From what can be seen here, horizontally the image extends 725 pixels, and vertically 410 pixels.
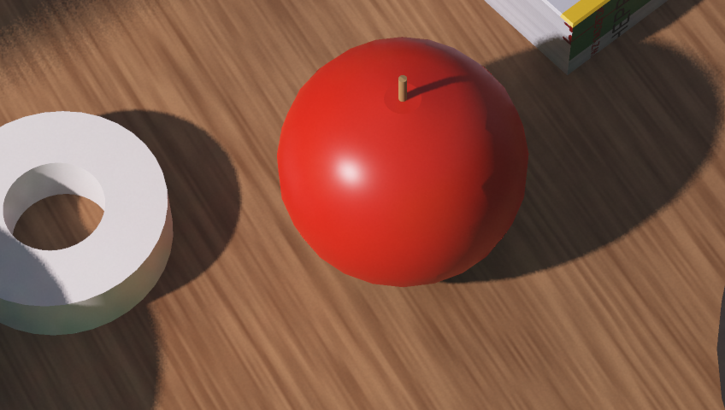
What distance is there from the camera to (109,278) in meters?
0.66

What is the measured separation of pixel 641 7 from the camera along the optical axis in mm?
724

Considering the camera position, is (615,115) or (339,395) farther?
(615,115)

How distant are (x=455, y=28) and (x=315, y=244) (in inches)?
4.60

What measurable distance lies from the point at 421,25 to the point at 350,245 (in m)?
0.12

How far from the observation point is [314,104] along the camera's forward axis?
2.108 feet

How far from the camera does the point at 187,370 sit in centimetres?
66.7

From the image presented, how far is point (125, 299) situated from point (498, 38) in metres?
0.16

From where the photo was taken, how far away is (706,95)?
28.21 inches

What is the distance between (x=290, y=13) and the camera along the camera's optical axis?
0.74 meters

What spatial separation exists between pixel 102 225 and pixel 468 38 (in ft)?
0.47

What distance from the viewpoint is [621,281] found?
0.68 m

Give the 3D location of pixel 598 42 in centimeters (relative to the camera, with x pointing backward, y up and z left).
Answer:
(-72.0, 5.4, -7.8)

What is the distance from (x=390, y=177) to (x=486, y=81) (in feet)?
0.15

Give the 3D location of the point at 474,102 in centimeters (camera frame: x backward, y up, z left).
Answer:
(-63.8, 3.0, -3.3)

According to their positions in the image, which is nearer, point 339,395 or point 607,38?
point 339,395

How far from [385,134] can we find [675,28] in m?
0.15

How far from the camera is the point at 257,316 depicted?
677 mm

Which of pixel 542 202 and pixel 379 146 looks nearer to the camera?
pixel 379 146

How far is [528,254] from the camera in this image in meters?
0.69

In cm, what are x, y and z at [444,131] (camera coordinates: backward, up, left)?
(-62.9, 2.1, -2.4)
